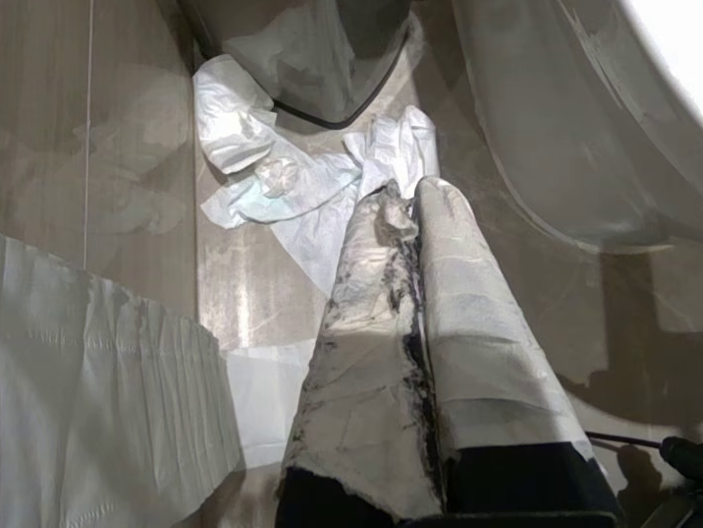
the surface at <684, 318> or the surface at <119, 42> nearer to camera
The surface at <119, 42>.
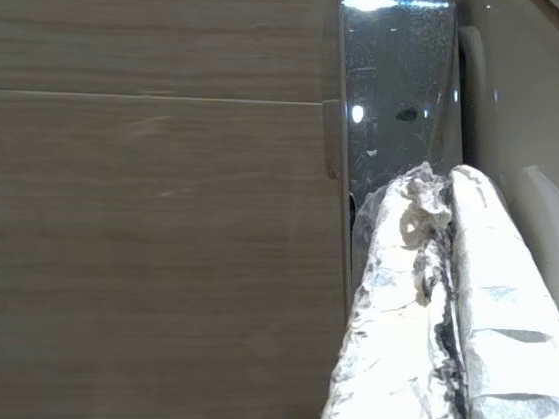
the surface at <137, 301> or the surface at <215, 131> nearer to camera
The surface at <215, 131>.
